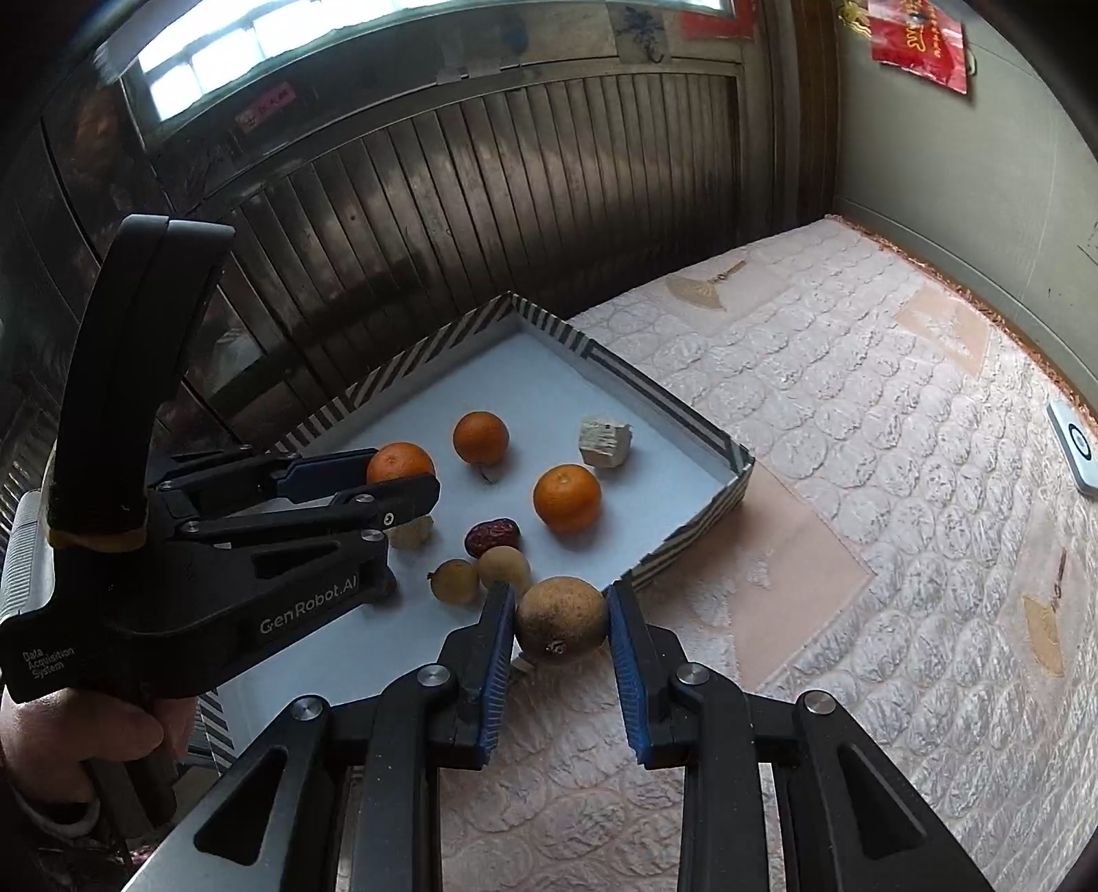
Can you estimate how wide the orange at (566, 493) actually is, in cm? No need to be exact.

3 centimeters

